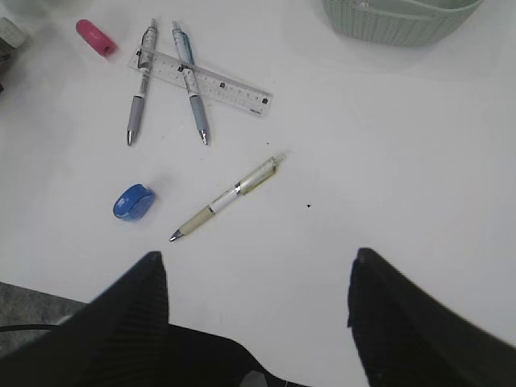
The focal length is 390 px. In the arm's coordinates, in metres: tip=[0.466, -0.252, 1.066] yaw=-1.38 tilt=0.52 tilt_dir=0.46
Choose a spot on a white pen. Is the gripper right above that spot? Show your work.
White pen: pixel (266, 169)
Spot straight below the gripper: (294, 223)
Offset right in the image ≈ -0.029 m
Offset up in the image ≈ 0.056 m
Image right, in the arm's axes = (cos(yaw), sin(yaw)) = (cos(-1.38), sin(-1.38)) = (0.190, -0.982)
Image up, in the arm's axes = (-sin(yaw), cos(yaw)) = (0.982, 0.190)
Move = offset right · image right + offset up · image up = -0.029 · (0.190, -0.982) + 0.056 · (0.982, 0.190) = (0.049, 0.039) m
Target = tip + move = (0.466, -0.252) + (0.049, 0.039) = (0.515, -0.213) m
Length of the move = √(0.049² + 0.039²) = 0.063 m
Lined up (within 0.02 m)? 0.063 ≥ 0.02, so no
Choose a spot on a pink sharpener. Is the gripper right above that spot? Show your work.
Pink sharpener: pixel (97, 39)
Spot straight below the gripper: (294, 223)
Offset right in the image ≈ -0.210 m
Offset up in the image ≈ 0.200 m
Image right, in the arm's axes = (cos(yaw), sin(yaw)) = (cos(-1.38), sin(-1.38)) = (0.190, -0.982)
Image up, in the arm's axes = (-sin(yaw), cos(yaw)) = (0.982, 0.190)
Move = offset right · image right + offset up · image up = -0.210 · (0.190, -0.982) + 0.200 · (0.982, 0.190) = (0.157, 0.244) m
Target = tip + move = (0.466, -0.252) + (0.157, 0.244) = (0.623, -0.008) m
Length of the move = √(0.157² + 0.244²) = 0.290 m
Lined up (within 0.02 m)? 0.290 ≥ 0.02, so no
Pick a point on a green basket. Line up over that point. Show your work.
Green basket: pixel (409, 23)
Spot straight below the gripper: (294, 223)
Offset right in the image ≈ 0.107 m
Offset up in the image ≈ 0.179 m
Image right, in the arm's axes = (cos(yaw), sin(yaw)) = (cos(-1.38), sin(-1.38)) = (0.190, -0.982)
Image up, in the arm's axes = (-sin(yaw), cos(yaw)) = (0.982, 0.190)
Move = offset right · image right + offset up · image up = 0.107 · (0.190, -0.982) + 0.179 · (0.982, 0.190) = (0.196, -0.071) m
Target = tip + move = (0.466, -0.252) + (0.196, -0.071) = (0.662, -0.323) m
Length of the move = √(0.196² + (-0.071)²) = 0.208 m
Lined up to begin with (within 0.02 m)? 0.208 ≥ 0.02, so no
